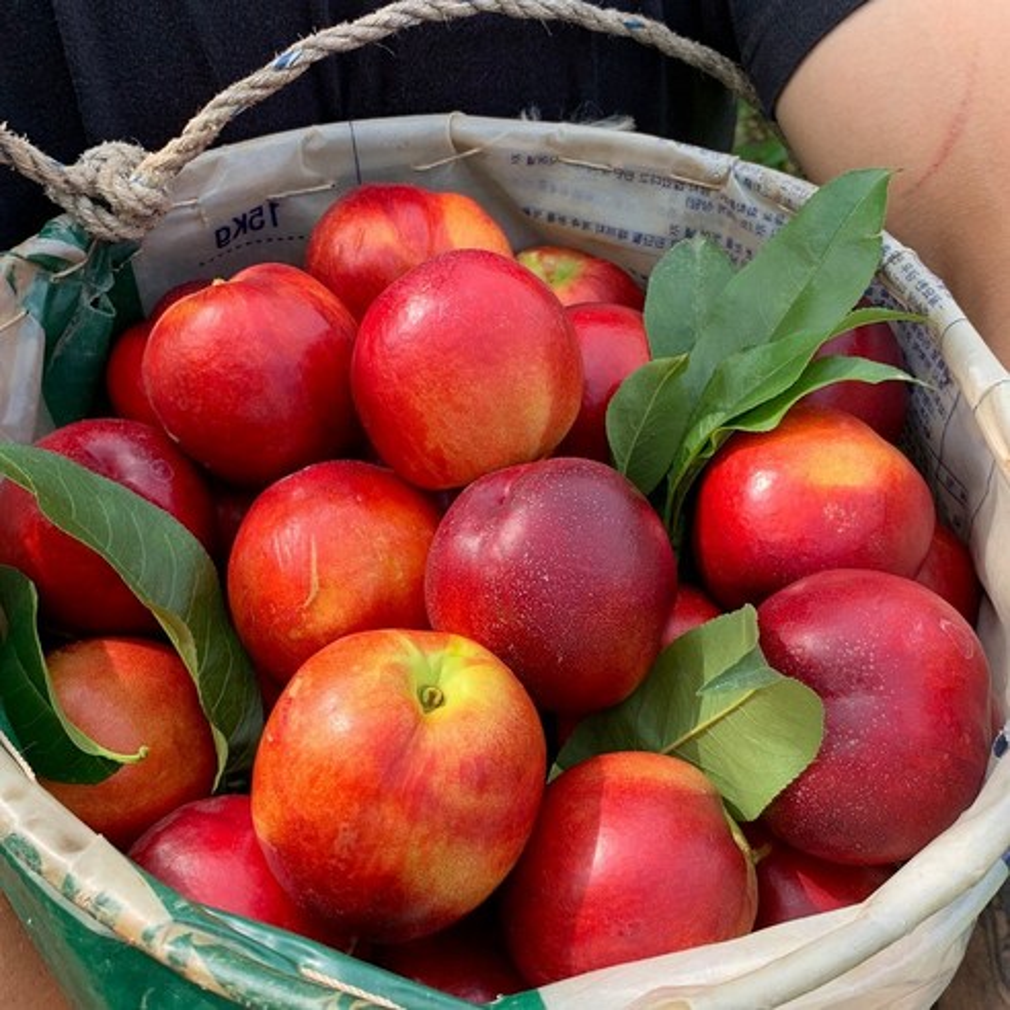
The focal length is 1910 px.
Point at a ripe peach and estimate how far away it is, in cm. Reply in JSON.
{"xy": [879, 713], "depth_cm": 45.8}
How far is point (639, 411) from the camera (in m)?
0.522
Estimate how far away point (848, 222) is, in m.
0.527
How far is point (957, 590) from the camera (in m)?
0.525
